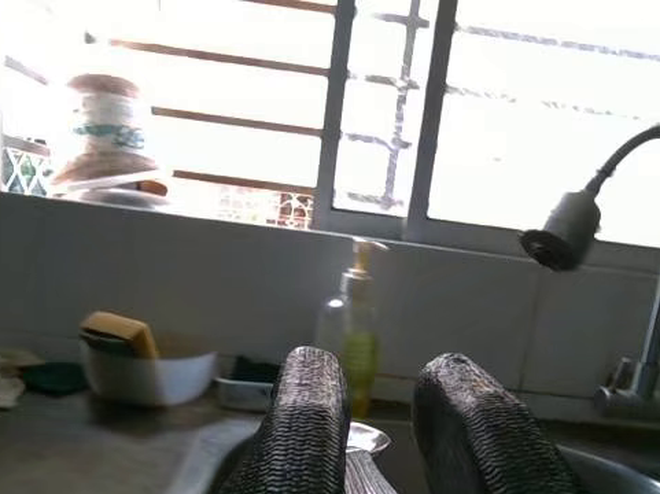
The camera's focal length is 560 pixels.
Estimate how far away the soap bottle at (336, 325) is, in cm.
60.7
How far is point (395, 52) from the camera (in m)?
0.731
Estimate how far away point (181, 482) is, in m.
0.414
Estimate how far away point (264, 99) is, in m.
0.801
